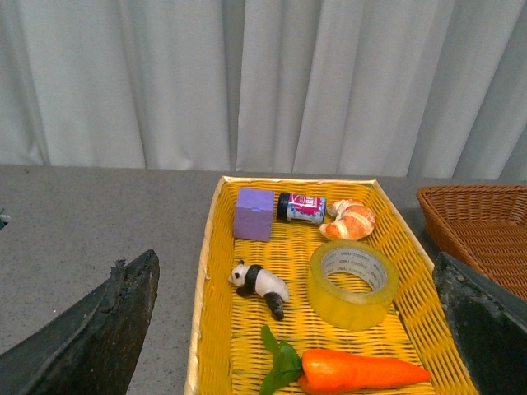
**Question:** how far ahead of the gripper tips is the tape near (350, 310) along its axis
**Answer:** 7.3 in

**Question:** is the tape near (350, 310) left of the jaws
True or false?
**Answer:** false

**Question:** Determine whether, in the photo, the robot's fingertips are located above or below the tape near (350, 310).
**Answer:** above

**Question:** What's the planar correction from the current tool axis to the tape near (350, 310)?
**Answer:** right by 3.6 in, down by 9.0 in

